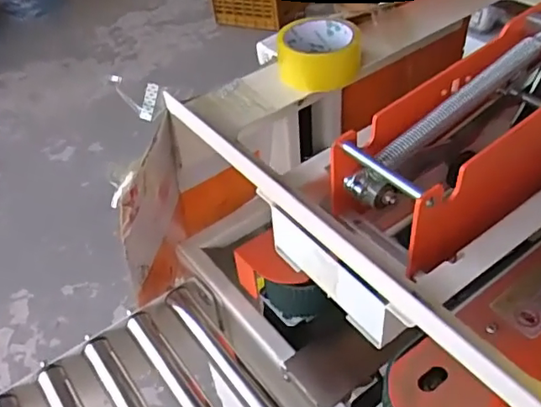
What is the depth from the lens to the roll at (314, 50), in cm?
64.4
